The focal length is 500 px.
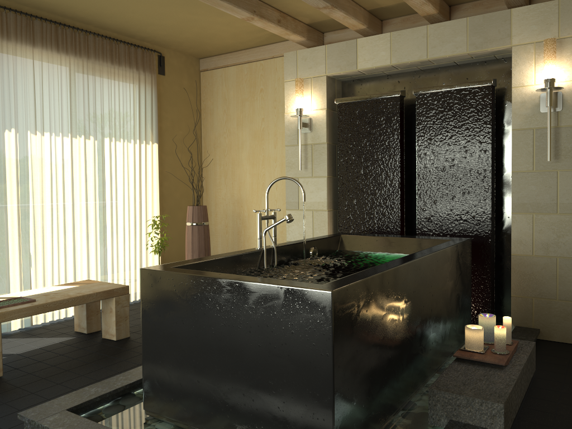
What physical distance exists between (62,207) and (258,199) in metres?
1.97

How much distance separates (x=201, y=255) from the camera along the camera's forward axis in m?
4.71

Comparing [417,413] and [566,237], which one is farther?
[566,237]

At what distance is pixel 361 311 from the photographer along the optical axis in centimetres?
204

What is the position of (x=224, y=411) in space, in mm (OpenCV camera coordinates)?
(-269, 892, 2155)

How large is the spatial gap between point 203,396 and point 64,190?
2.82 meters

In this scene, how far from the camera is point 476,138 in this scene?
382 centimetres

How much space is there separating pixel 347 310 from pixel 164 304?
0.91 m

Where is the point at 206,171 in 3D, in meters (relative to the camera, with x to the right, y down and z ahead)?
(-0.92, -0.41, 5.80)

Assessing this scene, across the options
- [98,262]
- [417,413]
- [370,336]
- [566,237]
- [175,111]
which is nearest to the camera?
[370,336]

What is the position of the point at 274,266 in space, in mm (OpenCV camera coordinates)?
(-73, 382, 3167)

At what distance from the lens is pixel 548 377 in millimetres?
2906

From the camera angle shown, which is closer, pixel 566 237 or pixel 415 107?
pixel 566 237

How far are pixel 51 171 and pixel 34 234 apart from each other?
0.55 m

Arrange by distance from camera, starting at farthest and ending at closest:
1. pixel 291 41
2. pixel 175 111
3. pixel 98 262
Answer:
pixel 175 111
pixel 291 41
pixel 98 262

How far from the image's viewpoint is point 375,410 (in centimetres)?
217

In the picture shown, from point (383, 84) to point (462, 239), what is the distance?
5.63 feet

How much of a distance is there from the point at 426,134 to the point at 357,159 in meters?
0.64

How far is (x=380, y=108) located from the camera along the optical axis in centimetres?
425

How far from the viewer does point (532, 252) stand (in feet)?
11.9

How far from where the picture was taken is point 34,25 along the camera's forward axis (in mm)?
4115

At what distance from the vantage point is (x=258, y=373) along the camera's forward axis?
2.04 metres

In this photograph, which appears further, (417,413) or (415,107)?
(415,107)
